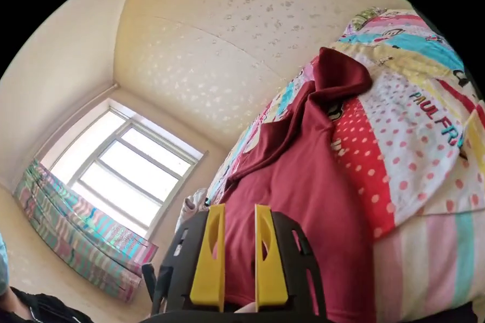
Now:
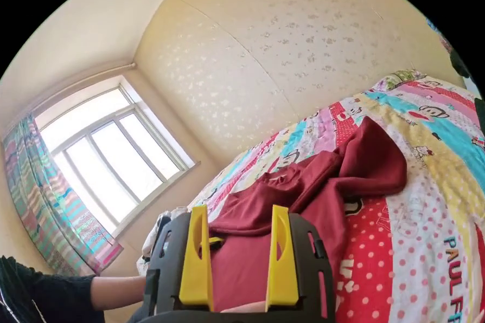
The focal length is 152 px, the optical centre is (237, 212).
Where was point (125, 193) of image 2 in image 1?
[147, 199]
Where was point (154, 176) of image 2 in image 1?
[169, 176]
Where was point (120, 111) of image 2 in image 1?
[119, 129]
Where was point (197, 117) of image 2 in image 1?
[192, 111]
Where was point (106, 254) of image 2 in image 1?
[143, 256]
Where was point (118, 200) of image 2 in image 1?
[142, 206]
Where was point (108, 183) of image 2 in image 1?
[129, 195]
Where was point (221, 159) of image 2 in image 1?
[226, 143]
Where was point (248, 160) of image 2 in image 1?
[251, 132]
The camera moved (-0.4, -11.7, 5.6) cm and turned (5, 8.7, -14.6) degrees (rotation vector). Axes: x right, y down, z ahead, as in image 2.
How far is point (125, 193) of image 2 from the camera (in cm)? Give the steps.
Match in image 1: (147, 199)
Lens distortion: too large to triangulate
Depth by eye ≈ 152.7 cm
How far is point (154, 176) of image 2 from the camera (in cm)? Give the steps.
Match in image 1: (169, 176)
Lens distortion: too large to triangulate
Depth by eye ≈ 180.8 cm
